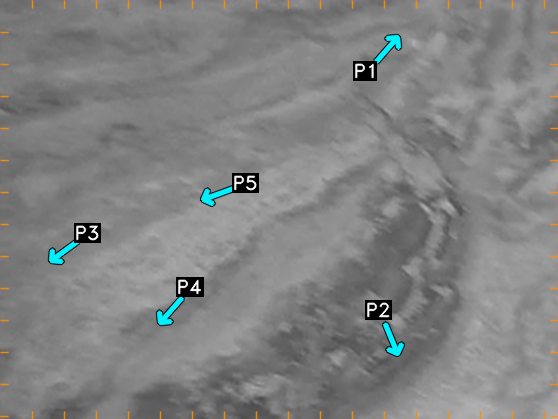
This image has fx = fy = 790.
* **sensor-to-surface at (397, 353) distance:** 0.232 meters
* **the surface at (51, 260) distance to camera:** 0.290 meters
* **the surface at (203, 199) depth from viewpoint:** 0.291 meters
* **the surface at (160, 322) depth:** 0.261 meters
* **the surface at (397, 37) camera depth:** 0.323 meters
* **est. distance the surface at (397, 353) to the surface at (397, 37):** 0.146 meters
